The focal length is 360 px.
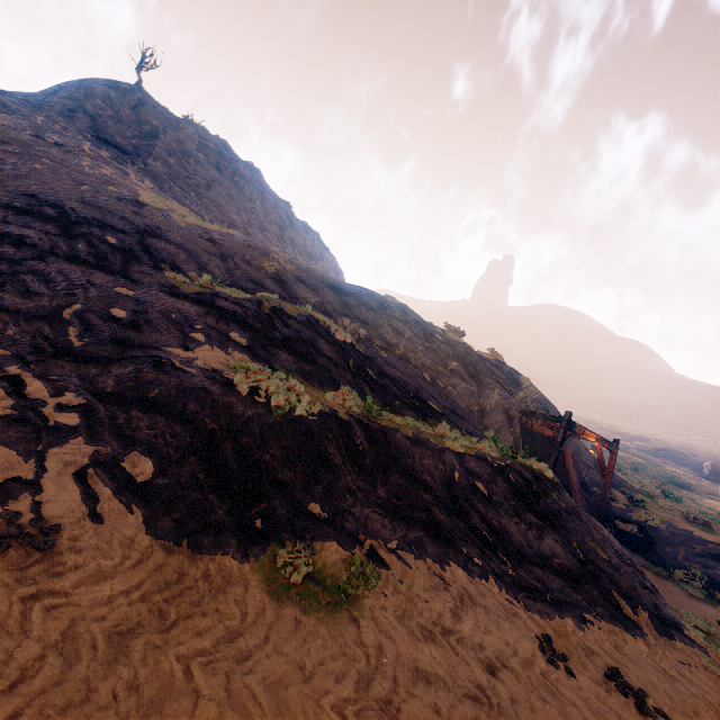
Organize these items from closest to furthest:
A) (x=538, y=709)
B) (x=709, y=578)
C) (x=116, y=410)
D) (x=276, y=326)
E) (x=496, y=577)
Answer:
(x=538, y=709), (x=116, y=410), (x=496, y=577), (x=276, y=326), (x=709, y=578)

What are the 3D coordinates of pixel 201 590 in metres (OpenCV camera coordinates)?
(-1.72, 2.51, 3.93)

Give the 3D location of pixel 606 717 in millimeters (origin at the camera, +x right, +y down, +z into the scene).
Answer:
(3001, 4341, 4375)

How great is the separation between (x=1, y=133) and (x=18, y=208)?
8777 millimetres

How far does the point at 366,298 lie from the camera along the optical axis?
16.4 m

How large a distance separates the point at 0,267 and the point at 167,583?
29.4 feet

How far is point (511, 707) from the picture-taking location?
393cm

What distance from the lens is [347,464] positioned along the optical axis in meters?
6.82

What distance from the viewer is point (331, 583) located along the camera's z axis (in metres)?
4.71

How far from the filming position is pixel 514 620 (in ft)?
18.3

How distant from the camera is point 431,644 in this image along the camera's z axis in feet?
14.4

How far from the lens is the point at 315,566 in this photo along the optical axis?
490cm

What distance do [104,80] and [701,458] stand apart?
3473 inches

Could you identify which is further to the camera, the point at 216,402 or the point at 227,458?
the point at 216,402

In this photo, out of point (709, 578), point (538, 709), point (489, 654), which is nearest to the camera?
point (538, 709)

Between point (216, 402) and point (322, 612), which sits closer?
point (322, 612)

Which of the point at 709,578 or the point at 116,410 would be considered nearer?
the point at 116,410

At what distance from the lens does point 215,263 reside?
13234 mm

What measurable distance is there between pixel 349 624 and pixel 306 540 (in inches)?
50.9

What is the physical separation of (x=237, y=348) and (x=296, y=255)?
30680 millimetres

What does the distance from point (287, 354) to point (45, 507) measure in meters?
6.05

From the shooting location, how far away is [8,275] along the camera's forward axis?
8.16 meters

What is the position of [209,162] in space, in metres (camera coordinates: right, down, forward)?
(-12.86, -16.91, 30.83)
